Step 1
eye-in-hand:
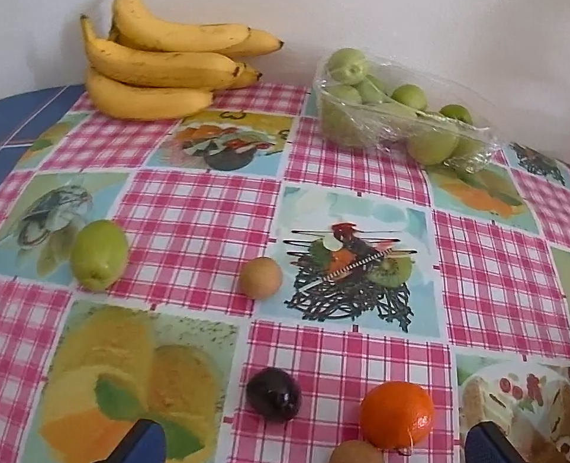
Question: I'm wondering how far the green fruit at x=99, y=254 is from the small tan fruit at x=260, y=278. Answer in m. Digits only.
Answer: 0.10

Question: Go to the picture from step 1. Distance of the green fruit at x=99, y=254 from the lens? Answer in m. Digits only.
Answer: 0.19

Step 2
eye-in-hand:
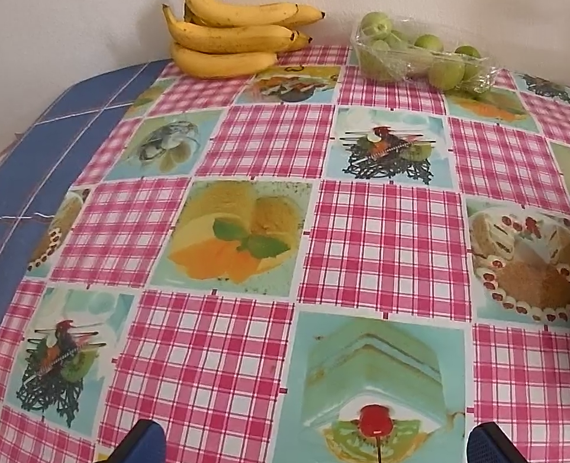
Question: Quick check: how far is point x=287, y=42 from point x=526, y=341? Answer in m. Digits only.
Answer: 0.43

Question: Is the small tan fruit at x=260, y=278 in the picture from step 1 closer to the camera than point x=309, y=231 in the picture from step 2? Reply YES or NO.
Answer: YES

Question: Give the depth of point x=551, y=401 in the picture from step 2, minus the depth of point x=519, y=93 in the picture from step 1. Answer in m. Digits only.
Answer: -0.20

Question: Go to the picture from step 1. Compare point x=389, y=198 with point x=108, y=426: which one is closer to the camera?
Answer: point x=108, y=426

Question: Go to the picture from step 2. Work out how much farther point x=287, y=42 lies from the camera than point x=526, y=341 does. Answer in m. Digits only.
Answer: 0.24

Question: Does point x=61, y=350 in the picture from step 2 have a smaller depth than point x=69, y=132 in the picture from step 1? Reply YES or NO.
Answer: YES

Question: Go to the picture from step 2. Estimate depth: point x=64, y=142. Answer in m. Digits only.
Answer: 0.46

